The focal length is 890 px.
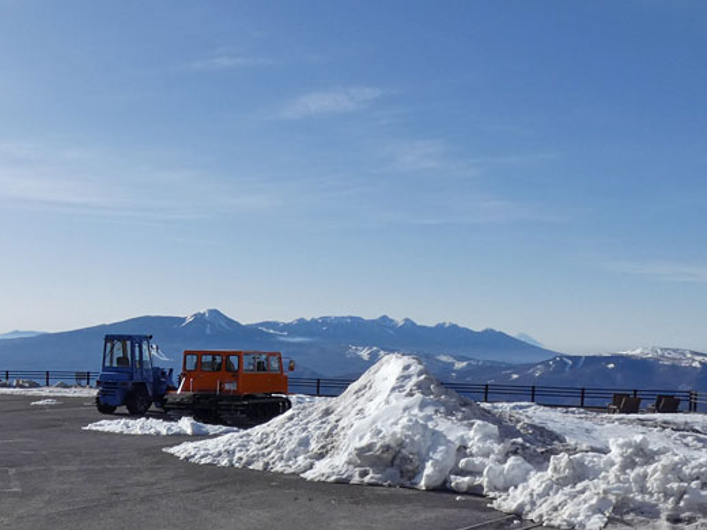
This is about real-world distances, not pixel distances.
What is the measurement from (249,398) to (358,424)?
11602mm

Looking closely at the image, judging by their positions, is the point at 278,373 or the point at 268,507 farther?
the point at 278,373

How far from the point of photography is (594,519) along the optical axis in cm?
1162

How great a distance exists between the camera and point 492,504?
1330 centimetres

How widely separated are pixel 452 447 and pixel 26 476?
24.8 feet

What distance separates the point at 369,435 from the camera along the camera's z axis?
1638 centimetres

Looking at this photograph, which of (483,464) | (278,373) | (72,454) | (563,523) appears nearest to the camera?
(563,523)

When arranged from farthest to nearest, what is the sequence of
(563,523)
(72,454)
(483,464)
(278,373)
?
1. (278,373)
2. (72,454)
3. (483,464)
4. (563,523)

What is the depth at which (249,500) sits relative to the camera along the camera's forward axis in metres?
13.6

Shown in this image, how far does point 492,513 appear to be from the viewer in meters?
12.8

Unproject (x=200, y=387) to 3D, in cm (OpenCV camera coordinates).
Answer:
(-485, 395, 2842)

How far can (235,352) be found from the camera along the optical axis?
1160 inches

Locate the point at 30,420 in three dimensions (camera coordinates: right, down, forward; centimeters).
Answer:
(-985, 480, 2752)

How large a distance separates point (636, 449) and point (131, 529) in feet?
24.9

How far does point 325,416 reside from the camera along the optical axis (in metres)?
19.0

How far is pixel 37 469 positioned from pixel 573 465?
992cm

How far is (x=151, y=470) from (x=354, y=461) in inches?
155

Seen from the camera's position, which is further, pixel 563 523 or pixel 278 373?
pixel 278 373

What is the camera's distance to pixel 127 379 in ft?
98.6

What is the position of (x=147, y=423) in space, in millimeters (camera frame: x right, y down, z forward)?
(-5796, 4495, 25176)

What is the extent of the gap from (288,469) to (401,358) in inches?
201

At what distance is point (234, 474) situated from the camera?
1614 centimetres

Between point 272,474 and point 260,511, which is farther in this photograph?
point 272,474
